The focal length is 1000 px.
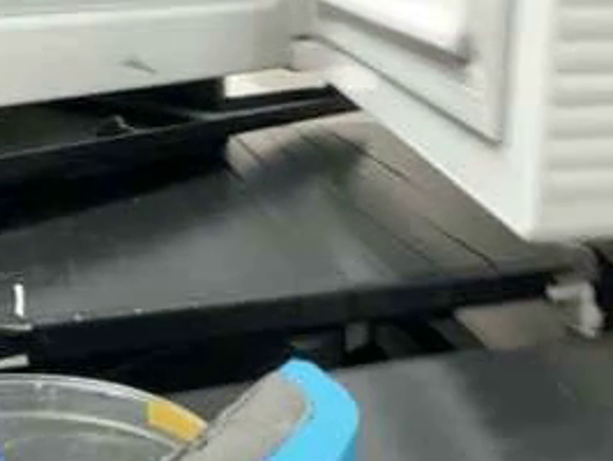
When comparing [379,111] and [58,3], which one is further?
[58,3]

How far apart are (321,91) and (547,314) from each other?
26.3cm

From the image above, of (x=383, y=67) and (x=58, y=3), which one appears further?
(x=58, y=3)

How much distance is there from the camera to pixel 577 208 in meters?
0.251

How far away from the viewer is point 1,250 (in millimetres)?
369

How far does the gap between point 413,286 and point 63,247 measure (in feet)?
0.437

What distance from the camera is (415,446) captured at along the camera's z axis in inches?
8.39

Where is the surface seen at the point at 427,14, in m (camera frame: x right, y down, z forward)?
(0.037, -0.067, 0.317)

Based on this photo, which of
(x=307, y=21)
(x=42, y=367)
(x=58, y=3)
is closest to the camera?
(x=42, y=367)

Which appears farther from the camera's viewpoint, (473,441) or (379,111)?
(379,111)

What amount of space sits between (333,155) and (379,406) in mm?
290

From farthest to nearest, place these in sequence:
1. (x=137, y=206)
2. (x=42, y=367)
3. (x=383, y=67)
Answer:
(x=137, y=206) > (x=383, y=67) > (x=42, y=367)

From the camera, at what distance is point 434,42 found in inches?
11.44

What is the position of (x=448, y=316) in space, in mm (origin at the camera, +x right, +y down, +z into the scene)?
(48, 30, 340)

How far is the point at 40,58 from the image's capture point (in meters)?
0.446

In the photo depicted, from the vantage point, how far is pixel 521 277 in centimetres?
34.0

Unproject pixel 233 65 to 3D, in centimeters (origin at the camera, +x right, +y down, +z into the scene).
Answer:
(-3.9, -8.8, 53.9)

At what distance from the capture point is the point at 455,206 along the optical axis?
41.8 cm

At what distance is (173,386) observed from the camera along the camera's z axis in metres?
0.325

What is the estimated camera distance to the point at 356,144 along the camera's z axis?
0.531 meters

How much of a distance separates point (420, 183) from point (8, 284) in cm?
19.6

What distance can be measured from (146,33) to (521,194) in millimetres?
282

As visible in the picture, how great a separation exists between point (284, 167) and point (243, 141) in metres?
0.056
